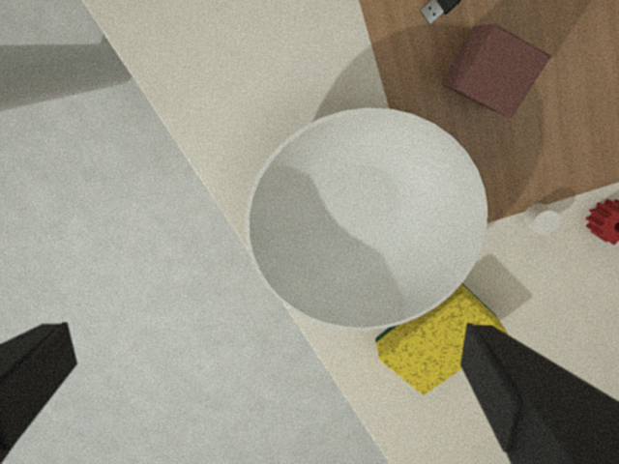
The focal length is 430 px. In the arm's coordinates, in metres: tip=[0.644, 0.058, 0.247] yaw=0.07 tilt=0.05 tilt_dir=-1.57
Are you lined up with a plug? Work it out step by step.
Plug: pixel (437, 9)
Spot straight below the gripper: (298, 139)
Error right in the picture: about 0.099 m
Error up in the picture: about 0.085 m
Picture right, in the arm's axes = (cos(yaw), sin(yaw)) = (cos(0.07), sin(0.07)) = (0.998, 0.070)
Picture up, in the arm's axes = (-sin(yaw), cos(yaw)) = (-0.070, 0.998)
Move = error right * picture right + error up * picture up = 0.099 * (0.998, 0.070) + 0.085 * (-0.070, 0.998) = (0.093, 0.092) m
New position = tip + move = (0.644, 0.058) + (0.093, 0.092) = (0.737, 0.150) m
Distance to move = sqrt(0.093^2 + 0.092^2) = 0.131 m
Lined up (within 0.02 m)? 0.131 >= 0.02, so no
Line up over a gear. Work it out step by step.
Gear: pixel (604, 220)
Spot straight below the gripper: (298, 139)
Error right in the picture: about 0.254 m
Error up in the picture: about -0.073 m
Picture right, in the arm's axes = (cos(yaw), sin(yaw)) = (cos(0.07), sin(0.07)) = (0.998, 0.070)
Picture up, in the arm's axes = (-sin(yaw), cos(yaw)) = (-0.070, 0.998)
Move = error right * picture right + error up * picture up = 0.254 * (0.998, 0.070) + (-0.073) * (-0.070, 0.998) = (0.259, -0.055) m
New position = tip + move = (0.644, 0.058) + (0.259, -0.055) = (0.903, 0.003) m
Distance to move = sqrt(0.259^2 + (-0.055)^2) = 0.265 m
Lined up already (within 0.02 m)? 0.265 >= 0.02, so no
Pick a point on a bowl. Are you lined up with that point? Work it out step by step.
Bowl: pixel (366, 218)
Spot straight below the gripper: (298, 139)
Error right in the picture: about 0.058 m
Error up in the picture: about -0.078 m
Picture right, in the arm's axes = (cos(yaw), sin(yaw)) = (cos(0.07), sin(0.07)) = (0.998, 0.070)
Picture up, in the arm's axes = (-sin(yaw), cos(yaw)) = (-0.070, 0.998)
Move = error right * picture right + error up * picture up = 0.058 * (0.998, 0.070) + (-0.078) * (-0.070, 0.998) = (0.063, -0.074) m
New position = tip + move = (0.644, 0.058) + (0.063, -0.074) = (0.707, -0.016) m
Distance to move = sqrt(0.063^2 + (-0.074)^2) = 0.097 m
Lined up (within 0.02 m)? 0.097 >= 0.02, so no
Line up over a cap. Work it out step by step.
Cap: pixel (542, 218)
Spot straight below the gripper: (298, 139)
Error right in the picture: about 0.202 m
Error up in the picture: about -0.072 m
Picture right, in the arm's axes = (cos(yaw), sin(yaw)) = (cos(0.07), sin(0.07)) = (0.998, 0.070)
Picture up, in the arm's axes = (-sin(yaw), cos(yaw)) = (-0.070, 0.998)
Move = error right * picture right + error up * picture up = 0.202 * (0.998, 0.070) + (-0.072) * (-0.070, 0.998) = (0.207, -0.058) m
New position = tip + move = (0.644, 0.058) + (0.207, -0.058) = (0.851, 0.000) m
Distance to move = sqrt(0.207^2 + (-0.058)^2) = 0.215 m
Lined up already (within 0.02 m)? 0.215 >= 0.02, so no
